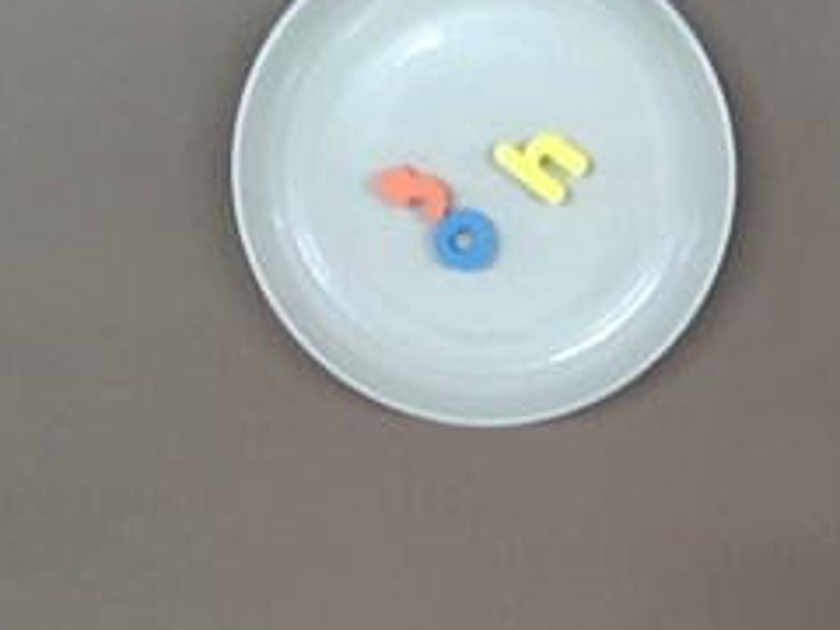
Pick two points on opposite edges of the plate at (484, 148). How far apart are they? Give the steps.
Actual span: about 19.8 cm
Edge pixels: (232, 173), (733, 173)
Apparent span = 733 - 232 = 501 px
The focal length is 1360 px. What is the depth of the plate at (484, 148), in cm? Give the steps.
Distance = focal length * actual span / apparent span = 1360 * 19.8 / 501 = 53.7 cm
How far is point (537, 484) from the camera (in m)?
0.59
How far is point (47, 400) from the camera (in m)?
0.59
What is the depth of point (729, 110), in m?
0.55
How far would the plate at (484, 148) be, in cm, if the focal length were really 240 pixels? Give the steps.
Distance = focal length * actual span / apparent span = 240 * 19.8 / 501 = 9.5 cm
